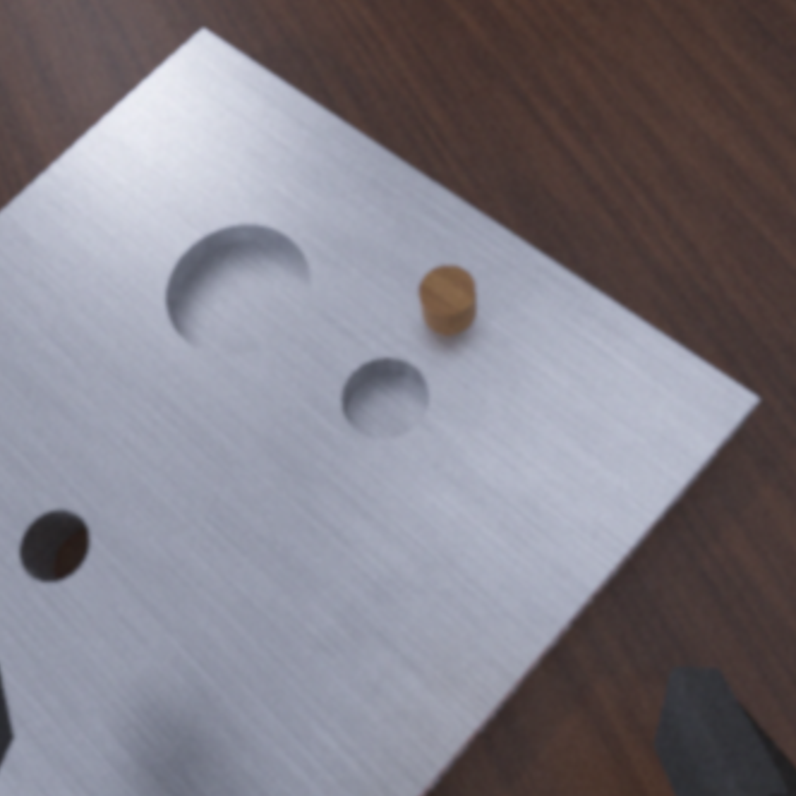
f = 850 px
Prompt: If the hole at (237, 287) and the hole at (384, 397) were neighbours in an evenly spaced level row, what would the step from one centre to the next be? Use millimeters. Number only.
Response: 44

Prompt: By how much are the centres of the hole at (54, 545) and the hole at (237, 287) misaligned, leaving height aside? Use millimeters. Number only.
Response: 68

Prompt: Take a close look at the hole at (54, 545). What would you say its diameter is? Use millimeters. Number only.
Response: 16

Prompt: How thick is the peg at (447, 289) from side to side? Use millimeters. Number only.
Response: 12

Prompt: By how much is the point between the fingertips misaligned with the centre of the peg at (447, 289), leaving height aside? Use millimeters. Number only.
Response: 83

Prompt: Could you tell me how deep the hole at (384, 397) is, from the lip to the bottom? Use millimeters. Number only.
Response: 8

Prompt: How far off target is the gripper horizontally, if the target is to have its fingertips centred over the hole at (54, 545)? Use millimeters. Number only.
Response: 72

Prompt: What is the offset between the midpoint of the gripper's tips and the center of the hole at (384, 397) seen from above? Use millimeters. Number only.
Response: 62

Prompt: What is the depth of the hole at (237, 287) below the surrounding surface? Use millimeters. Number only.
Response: 7

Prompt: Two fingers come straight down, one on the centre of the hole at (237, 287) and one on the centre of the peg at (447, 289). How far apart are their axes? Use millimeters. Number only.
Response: 48

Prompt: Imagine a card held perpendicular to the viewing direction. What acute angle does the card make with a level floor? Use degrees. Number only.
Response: 24

